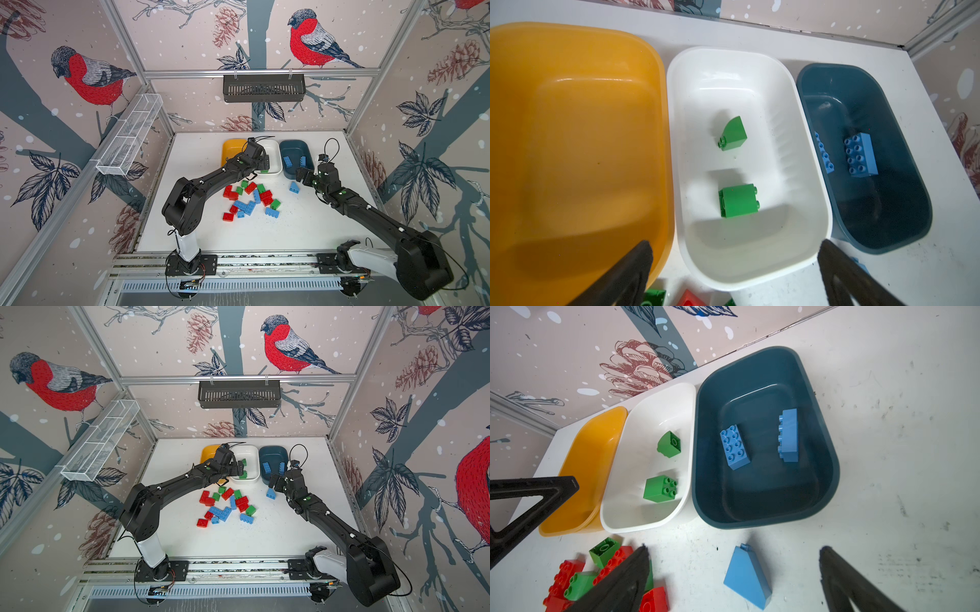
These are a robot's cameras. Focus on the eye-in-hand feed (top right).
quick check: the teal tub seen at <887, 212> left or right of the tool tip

right

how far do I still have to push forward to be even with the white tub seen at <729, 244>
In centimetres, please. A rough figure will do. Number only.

8

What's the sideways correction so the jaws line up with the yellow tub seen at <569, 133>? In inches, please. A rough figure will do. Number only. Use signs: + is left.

+7

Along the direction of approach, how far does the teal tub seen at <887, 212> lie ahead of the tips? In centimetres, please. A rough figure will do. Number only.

13

